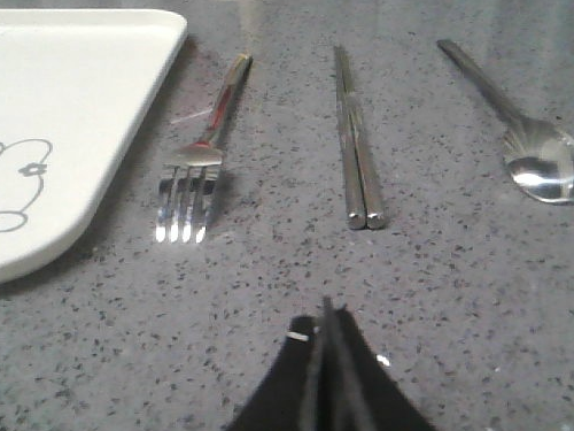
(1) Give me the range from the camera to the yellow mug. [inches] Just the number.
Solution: can't see any yellow mug
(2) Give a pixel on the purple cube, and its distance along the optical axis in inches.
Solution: not in frame
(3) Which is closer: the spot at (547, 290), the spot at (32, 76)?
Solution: spot at (547, 290)
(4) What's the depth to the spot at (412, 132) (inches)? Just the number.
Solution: 10.9
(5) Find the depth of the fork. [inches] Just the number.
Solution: 9.1
